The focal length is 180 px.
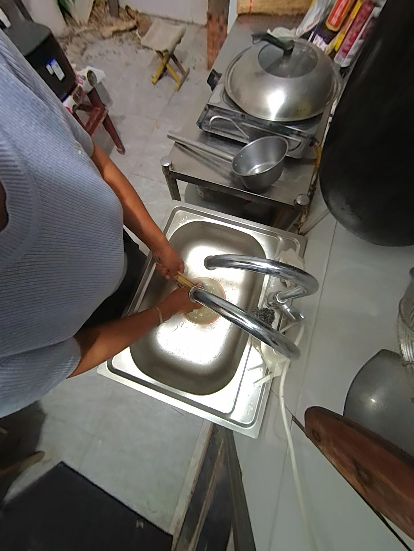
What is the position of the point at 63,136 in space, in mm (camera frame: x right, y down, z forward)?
(-172, -167, 218)

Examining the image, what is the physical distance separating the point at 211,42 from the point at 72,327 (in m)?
2.456

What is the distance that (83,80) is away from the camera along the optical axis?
1.013 metres

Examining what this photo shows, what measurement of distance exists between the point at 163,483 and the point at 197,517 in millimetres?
244

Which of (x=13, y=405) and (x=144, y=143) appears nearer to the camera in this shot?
(x=13, y=405)

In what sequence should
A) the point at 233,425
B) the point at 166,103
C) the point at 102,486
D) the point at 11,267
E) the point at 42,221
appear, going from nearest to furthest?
1. the point at 11,267
2. the point at 42,221
3. the point at 233,425
4. the point at 102,486
5. the point at 166,103

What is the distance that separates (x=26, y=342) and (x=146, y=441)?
1292 mm

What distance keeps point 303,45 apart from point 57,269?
821mm

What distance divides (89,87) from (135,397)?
1824mm

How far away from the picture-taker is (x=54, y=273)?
21.3cm

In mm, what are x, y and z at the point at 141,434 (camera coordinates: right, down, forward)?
(-382, 921, 1052)

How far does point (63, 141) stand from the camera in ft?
0.716

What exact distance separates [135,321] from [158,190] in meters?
1.389

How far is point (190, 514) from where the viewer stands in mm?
995

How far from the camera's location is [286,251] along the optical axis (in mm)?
507

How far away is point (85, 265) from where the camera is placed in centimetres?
24.8

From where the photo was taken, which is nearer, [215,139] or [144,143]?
[215,139]

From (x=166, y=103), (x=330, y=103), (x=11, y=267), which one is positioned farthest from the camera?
(x=166, y=103)

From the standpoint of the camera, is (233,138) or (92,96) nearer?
(233,138)

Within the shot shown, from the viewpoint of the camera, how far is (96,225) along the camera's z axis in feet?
0.864

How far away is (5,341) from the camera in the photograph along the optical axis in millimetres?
181

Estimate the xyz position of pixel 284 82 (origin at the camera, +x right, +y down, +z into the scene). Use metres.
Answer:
(0.202, -0.503, 0.473)

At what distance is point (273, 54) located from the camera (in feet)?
1.601
